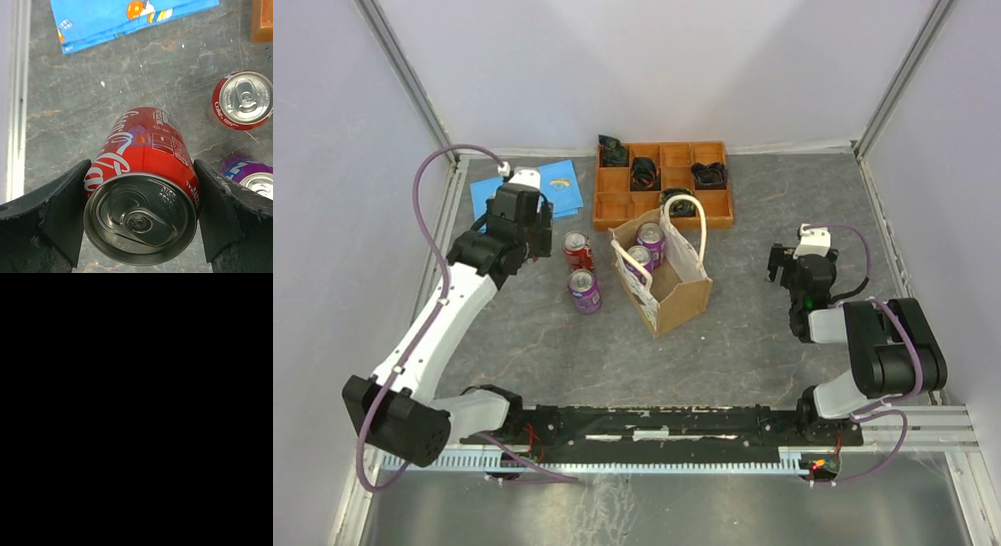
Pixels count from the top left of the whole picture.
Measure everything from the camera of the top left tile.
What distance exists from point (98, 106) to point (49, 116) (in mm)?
95

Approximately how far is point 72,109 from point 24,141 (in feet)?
0.37

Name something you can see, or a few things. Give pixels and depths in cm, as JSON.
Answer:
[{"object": "red aluminium cola can", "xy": [139, 142], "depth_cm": 12.0}]

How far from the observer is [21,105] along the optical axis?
42.6 cm

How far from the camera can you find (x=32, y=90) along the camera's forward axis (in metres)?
0.41

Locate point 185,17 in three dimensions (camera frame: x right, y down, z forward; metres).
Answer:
(0.077, -0.186, 0.343)

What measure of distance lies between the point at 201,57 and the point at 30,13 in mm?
320

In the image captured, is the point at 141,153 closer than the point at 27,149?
Yes

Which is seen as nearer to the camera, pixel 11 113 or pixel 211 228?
pixel 211 228

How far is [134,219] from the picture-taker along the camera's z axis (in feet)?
0.35

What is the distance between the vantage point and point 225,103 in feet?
0.74

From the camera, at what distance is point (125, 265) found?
37.1cm

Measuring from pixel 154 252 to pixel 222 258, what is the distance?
3.9 cm

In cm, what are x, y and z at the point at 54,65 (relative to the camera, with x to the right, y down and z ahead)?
(-14.5, -12.7, 39.9)

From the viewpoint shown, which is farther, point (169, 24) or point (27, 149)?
point (27, 149)

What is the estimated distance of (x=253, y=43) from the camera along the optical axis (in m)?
0.32

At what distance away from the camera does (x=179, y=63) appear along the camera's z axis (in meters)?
0.35

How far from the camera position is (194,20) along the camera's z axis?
34.0cm
